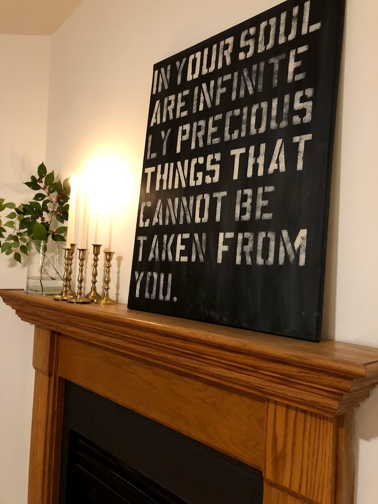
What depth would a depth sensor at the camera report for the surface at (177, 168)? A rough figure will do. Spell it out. one hundred eighty-five centimetres
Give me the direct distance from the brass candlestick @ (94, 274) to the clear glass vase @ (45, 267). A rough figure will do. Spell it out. twenty-six centimetres
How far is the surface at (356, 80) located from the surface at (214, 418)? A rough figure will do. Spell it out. ninety centimetres
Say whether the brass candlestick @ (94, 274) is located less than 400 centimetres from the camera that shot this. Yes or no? yes
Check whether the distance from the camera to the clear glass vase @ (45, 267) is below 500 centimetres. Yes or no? yes
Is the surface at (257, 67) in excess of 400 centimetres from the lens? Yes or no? no
